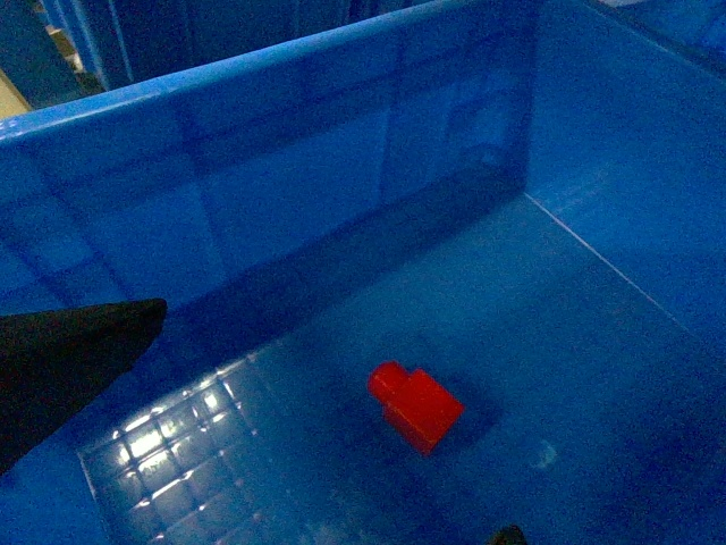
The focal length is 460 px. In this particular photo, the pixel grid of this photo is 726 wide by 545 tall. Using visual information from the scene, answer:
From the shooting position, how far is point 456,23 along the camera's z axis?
11.76 inches

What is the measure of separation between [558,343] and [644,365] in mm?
64

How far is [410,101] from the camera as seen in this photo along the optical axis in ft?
1.053

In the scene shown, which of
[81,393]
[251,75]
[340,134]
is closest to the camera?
[81,393]

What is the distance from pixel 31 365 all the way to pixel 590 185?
0.403 meters

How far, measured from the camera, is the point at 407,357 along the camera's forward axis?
1.019ft

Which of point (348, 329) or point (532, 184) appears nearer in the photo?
point (348, 329)

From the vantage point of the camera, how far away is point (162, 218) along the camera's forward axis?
255 millimetres

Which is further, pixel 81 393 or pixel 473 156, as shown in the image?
pixel 473 156

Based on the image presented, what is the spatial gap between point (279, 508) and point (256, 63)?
0.770 feet

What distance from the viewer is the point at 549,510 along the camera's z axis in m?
0.251

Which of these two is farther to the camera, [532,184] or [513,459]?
[532,184]

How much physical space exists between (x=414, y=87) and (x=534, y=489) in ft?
0.874

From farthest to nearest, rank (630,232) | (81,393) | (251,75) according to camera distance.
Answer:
(630,232), (251,75), (81,393)

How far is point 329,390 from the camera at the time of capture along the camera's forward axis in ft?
0.983

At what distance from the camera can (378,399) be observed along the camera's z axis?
28.5 cm

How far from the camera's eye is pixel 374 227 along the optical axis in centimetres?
38.7

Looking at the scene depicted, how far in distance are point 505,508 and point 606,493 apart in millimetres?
69

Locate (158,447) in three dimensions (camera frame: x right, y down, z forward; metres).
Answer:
(-0.132, 0.103, 0.282)

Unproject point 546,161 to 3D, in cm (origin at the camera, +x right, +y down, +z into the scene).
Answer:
(15.6, -10.8, 40.5)

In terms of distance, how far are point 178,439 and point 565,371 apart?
261mm

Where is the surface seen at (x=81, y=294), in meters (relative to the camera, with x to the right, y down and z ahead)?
(-0.164, 0.007, 0.256)

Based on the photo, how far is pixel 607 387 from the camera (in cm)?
31.3
